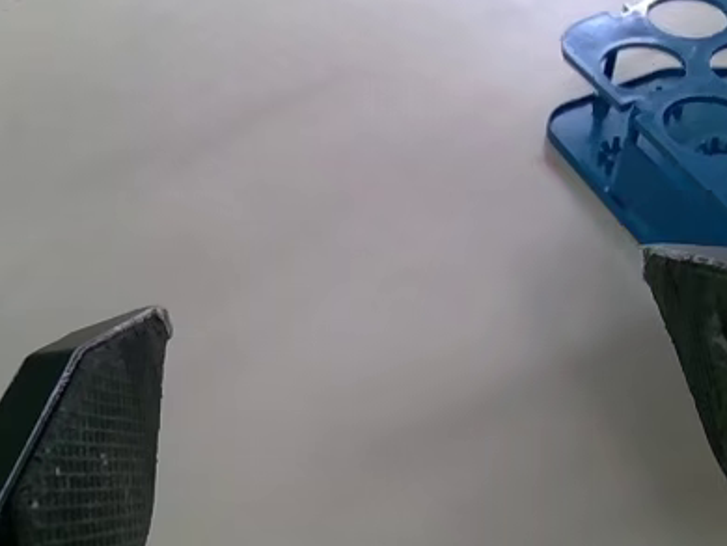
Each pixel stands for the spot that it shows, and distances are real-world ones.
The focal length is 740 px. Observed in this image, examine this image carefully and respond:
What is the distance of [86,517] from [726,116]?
0.769ft

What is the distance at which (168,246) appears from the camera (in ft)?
0.927

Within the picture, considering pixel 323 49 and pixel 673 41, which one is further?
pixel 323 49

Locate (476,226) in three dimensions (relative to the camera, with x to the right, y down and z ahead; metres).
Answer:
(0.043, -0.018, 0.284)

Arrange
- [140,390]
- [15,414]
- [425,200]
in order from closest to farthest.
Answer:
1. [15,414]
2. [140,390]
3. [425,200]

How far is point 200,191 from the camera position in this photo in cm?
30.0

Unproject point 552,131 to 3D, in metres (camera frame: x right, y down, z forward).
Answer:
(0.078, -0.059, 0.306)

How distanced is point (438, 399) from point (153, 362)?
0.154 m

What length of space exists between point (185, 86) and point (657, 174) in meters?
0.213

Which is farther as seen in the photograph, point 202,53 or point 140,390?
point 202,53

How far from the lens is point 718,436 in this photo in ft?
0.287

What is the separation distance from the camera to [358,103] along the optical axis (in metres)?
0.331

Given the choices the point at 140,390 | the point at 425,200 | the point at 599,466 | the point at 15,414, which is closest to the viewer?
the point at 15,414

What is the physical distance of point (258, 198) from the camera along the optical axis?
0.973ft

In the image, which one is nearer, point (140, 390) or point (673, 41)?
point (140, 390)

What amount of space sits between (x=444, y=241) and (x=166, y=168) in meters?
0.122

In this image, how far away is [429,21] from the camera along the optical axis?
0.368m

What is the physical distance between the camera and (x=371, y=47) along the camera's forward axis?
0.357 meters

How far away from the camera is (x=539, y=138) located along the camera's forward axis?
1.029 ft

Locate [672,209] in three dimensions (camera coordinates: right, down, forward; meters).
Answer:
(0.101, -0.021, 0.242)

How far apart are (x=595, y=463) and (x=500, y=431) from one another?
0.030 metres

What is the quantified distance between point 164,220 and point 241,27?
13.3 centimetres

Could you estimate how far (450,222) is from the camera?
0.286 m
